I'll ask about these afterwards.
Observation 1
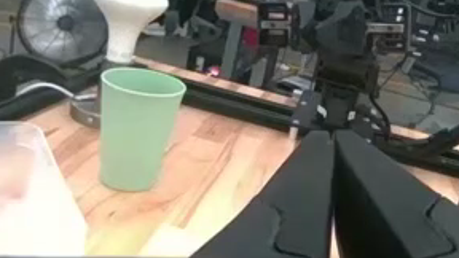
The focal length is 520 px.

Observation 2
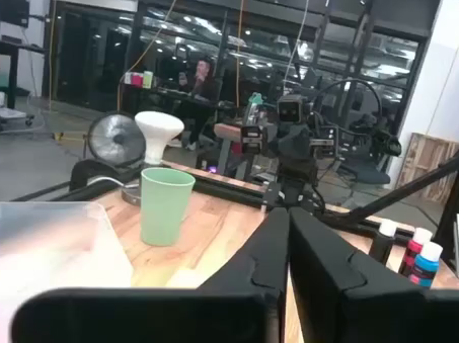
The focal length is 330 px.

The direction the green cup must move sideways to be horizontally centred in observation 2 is right.
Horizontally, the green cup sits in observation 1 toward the left.
